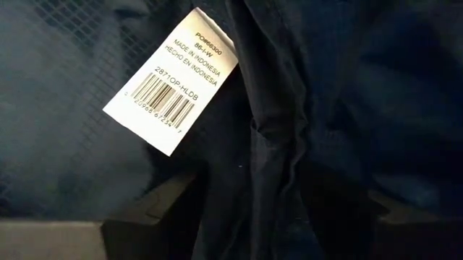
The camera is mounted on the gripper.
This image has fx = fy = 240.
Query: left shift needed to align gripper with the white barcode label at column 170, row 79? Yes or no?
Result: yes
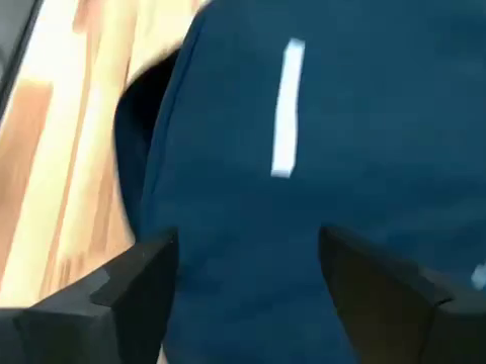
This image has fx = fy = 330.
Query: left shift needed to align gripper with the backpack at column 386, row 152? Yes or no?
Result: no
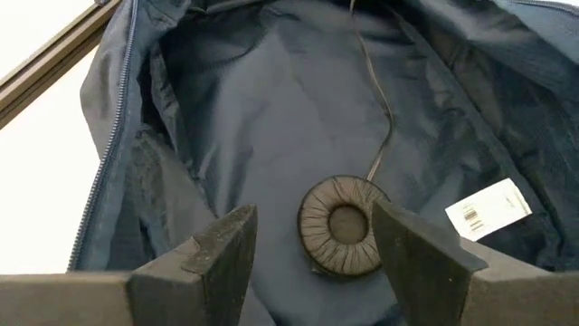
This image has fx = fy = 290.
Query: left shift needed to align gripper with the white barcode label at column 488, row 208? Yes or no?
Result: no
